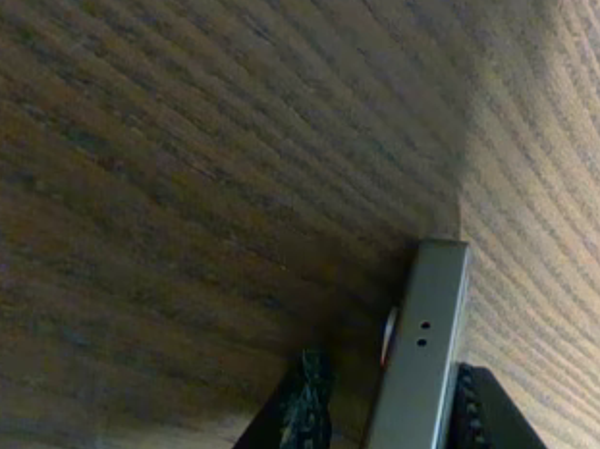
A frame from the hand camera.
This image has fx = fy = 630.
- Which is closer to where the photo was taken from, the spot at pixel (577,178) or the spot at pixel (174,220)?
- The spot at pixel (174,220).
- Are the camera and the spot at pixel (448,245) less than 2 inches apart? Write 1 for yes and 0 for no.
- 0
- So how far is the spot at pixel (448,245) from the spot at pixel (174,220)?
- 1.7 inches.
